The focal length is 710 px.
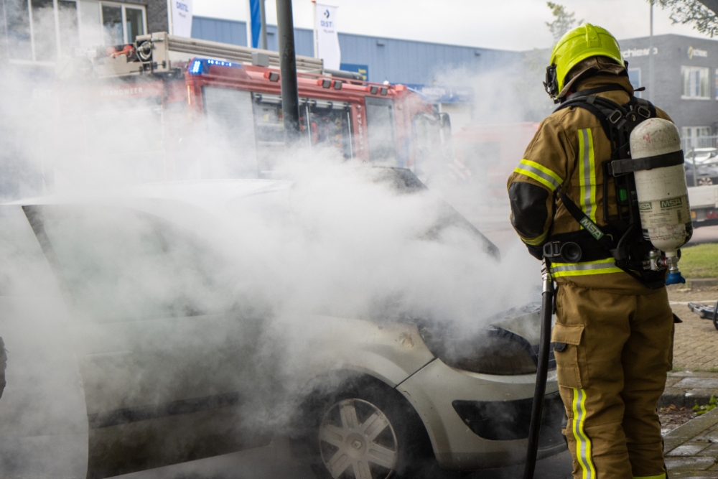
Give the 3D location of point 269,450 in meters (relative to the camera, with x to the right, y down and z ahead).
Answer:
(-0.44, 1.04, 3.49)

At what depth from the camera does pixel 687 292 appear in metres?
7.68

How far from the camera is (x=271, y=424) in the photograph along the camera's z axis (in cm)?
307

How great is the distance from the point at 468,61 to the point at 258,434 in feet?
32.1

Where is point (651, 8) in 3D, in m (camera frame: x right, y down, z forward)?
(2.82, -2.22, 6.80)

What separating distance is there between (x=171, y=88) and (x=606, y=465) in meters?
7.38

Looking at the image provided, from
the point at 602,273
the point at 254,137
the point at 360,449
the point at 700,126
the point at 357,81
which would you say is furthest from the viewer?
the point at 700,126

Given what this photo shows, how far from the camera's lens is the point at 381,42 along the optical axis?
20.9 meters

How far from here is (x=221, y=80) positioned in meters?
8.80

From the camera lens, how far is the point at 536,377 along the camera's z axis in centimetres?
261

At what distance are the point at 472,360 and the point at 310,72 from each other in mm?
8644

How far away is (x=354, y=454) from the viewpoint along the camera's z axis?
300 cm

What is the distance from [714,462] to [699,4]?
504cm

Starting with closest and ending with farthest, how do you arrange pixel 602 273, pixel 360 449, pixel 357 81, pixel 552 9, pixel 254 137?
pixel 602 273
pixel 360 449
pixel 254 137
pixel 357 81
pixel 552 9

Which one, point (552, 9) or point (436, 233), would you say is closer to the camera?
point (436, 233)

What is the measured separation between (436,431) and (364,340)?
469 mm

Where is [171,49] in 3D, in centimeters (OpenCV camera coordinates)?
(-227, -231, 859)

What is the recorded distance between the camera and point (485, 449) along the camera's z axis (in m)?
2.83

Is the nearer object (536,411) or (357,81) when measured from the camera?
(536,411)

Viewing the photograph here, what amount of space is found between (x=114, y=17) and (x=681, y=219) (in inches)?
598

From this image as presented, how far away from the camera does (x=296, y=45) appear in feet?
69.5

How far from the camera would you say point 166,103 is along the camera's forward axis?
852 centimetres

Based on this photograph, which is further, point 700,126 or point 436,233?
point 700,126
